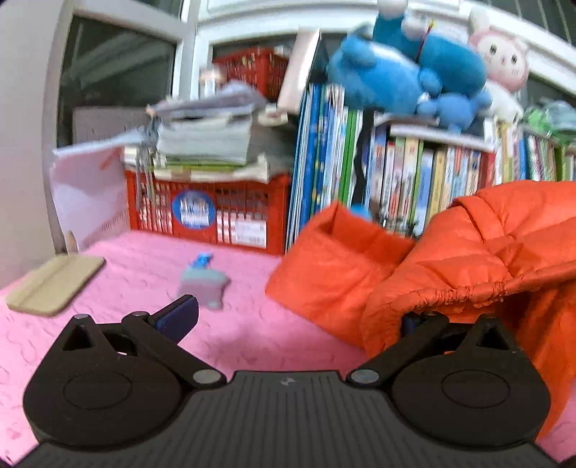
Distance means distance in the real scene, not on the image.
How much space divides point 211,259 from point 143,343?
1.181 ft

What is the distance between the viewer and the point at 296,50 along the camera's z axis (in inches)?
14.15

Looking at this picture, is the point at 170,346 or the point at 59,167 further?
the point at 59,167

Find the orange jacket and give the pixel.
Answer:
(468, 274)

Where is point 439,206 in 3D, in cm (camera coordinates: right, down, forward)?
(26.7, -4.7, 41.9)

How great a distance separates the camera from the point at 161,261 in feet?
1.307

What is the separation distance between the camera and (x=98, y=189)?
17.04 inches

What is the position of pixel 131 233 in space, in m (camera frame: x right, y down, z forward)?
(-0.329, 0.000, 0.504)

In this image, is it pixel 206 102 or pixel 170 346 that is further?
pixel 206 102

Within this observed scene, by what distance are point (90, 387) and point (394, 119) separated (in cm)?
46.3

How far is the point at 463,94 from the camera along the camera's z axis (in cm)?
35.3

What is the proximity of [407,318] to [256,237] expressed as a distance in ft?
1.220

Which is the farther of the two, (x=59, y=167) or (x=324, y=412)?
(x=59, y=167)

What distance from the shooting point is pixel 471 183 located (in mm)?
380

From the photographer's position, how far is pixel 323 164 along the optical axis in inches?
16.22

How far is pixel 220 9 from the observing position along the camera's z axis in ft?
1.702

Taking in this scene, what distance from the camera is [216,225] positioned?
0.473 m

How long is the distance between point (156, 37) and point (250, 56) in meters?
0.347
